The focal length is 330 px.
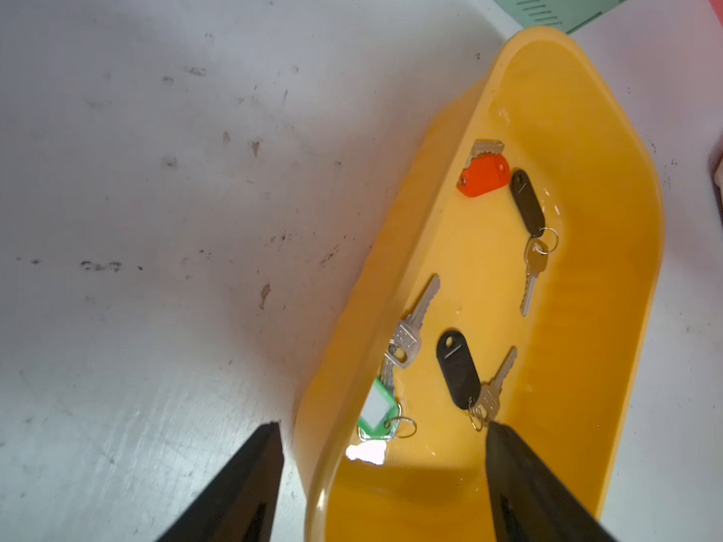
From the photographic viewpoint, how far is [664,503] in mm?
338

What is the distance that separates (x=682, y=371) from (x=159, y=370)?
49.5 cm

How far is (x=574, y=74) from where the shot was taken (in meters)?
0.16

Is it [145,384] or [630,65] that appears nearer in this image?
[145,384]

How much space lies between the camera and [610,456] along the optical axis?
0.568 feet

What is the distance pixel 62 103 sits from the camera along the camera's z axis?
122 millimetres

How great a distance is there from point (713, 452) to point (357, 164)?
0.57m

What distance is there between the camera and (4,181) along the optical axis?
0.382 ft

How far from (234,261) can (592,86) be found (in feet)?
0.64

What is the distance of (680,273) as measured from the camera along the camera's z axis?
1.132 feet

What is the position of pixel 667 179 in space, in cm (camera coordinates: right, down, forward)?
(32.6, -9.2, 32.8)

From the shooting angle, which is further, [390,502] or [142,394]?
[390,502]

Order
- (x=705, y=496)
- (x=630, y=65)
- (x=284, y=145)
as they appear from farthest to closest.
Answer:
(x=705, y=496) → (x=630, y=65) → (x=284, y=145)

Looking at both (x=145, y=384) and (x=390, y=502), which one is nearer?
(x=145, y=384)

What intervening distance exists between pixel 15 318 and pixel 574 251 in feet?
0.98

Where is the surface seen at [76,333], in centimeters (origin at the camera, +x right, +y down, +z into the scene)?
(-10.2, 2.1, 12.6)

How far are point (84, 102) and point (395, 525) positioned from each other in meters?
0.22

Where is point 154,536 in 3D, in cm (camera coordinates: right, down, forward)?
(-8.1, 9.8, 13.9)

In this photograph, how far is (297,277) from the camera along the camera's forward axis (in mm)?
160

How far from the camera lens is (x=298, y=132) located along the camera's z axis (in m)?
0.16

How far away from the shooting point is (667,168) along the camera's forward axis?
32.7 centimetres

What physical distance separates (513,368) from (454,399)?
0.06m

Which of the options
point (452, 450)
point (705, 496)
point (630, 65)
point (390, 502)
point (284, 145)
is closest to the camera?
point (284, 145)
